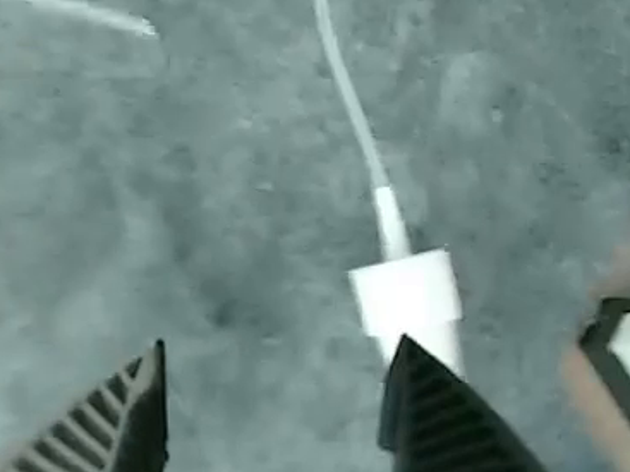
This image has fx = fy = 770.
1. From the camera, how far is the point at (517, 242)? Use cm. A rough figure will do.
19
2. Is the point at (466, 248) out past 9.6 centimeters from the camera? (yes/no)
Yes
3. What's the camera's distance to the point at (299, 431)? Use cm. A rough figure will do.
19
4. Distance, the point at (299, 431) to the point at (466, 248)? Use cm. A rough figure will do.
6
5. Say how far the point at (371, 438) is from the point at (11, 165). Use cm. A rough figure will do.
12
